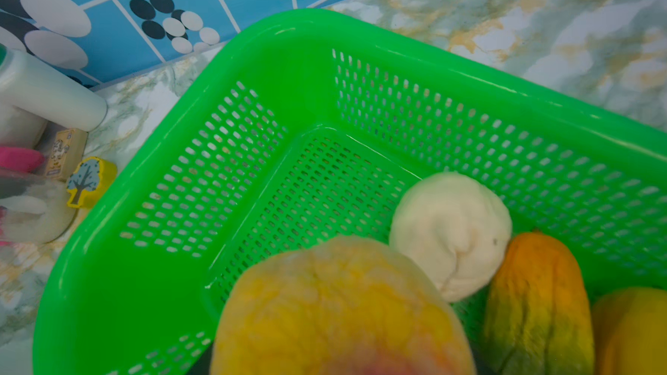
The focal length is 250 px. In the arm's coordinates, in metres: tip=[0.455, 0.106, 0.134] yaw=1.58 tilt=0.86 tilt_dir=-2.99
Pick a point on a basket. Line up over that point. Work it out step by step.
Basket: at (306, 30)
Spot straight below the gripper: (330, 316)
Offset right in the image ~ -0.022 m
Offset up in the image ~ 0.170 m
Image right, in the arm's axes = (cos(yaw), sin(yaw)) = (cos(1.58), sin(1.58)) = (-0.009, 1.000)
Image up, in the arm's axes = (-sin(yaw), cos(yaw)) = (-1.000, -0.009)
Move = offset right * image right + offset up * image up = -0.022 * (-0.009, 1.000) + 0.170 * (-1.000, -0.009) = (-0.170, -0.024) m
Target = tip + move = (0.455, 0.106) + (-0.170, -0.024) = (0.285, 0.082) m
Distance to move = sqrt((-0.170)**2 + (-0.024)**2) = 0.172 m
Already lined up (within 0.02 m)? 0.172 >= 0.02, so no
